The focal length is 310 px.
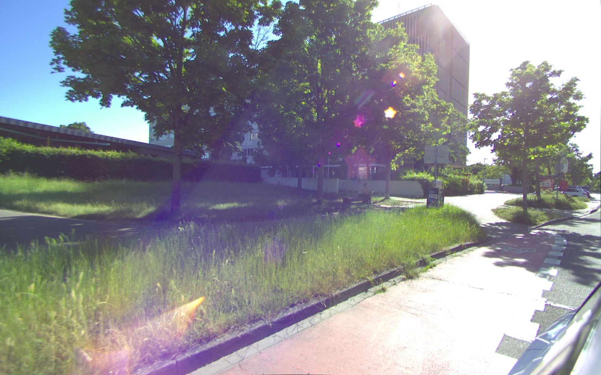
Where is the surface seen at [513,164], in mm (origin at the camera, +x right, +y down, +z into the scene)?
(40459, -3414, 57991)

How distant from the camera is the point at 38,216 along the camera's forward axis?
28.5 feet

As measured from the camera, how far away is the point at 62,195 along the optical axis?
41.4 ft

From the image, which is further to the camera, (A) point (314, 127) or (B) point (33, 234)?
(A) point (314, 127)

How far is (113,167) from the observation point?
21.8m

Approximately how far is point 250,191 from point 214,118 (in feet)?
38.3

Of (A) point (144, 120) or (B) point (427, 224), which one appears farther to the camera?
(A) point (144, 120)

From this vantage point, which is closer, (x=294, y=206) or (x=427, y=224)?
(x=427, y=224)

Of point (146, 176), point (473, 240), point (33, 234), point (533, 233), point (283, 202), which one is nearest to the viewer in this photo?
point (33, 234)

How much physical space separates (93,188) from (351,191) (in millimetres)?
20077

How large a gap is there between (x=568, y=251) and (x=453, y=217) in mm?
3041

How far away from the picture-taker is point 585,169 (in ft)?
150

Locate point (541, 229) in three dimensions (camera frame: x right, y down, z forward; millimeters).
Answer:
(8403, 1508, 10681)

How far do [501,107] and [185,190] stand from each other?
626 inches

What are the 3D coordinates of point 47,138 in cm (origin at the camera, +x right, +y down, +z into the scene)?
(-2065, -366, 2574)

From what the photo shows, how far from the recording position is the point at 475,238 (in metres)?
8.16

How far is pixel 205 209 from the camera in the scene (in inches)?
430

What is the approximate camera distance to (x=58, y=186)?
685 inches

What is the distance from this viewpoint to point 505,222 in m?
11.9

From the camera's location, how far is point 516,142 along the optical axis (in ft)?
48.7

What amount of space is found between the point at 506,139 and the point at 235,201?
13.9 meters

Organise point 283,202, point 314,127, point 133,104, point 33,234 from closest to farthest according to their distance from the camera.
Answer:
1. point 33,234
2. point 133,104
3. point 314,127
4. point 283,202

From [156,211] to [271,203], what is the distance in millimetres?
4940
